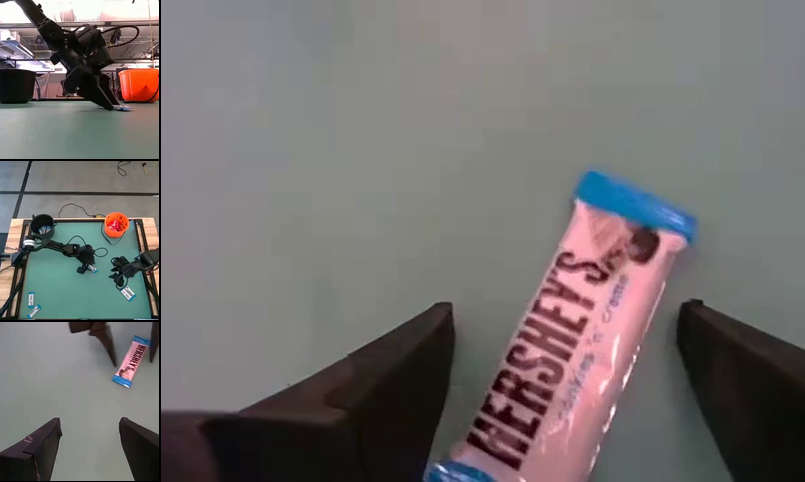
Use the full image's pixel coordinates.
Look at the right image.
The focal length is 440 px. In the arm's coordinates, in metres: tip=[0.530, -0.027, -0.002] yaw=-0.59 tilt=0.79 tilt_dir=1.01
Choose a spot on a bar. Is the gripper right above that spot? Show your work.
Bar: at (566, 355)
Spot straight below the gripper: (569, 321)
Offset right in the picture ≈ -0.001 m
Offset up in the picture ≈ -0.009 m
Picture right, in the arm's axes = (cos(yaw), sin(yaw)) = (cos(-0.59), sin(-0.59)) = (0.831, -0.556)
Picture up, in the arm's axes = (-sin(yaw), cos(yaw)) = (0.556, 0.831)
Move = offset right × picture right + offset up × picture up = -0.001 × (0.831, -0.556) + (-0.009) × (0.556, 0.831) = (-0.006, -0.007) m
New position = tip + move = (0.530, -0.027) + (-0.006, -0.007) = (0.524, -0.034) m
Distance to move = √((-0.006)² + (-0.007)²) = 0.009 m
Lined up (within 0.02 m)? 0.009 < 0.02, so yes
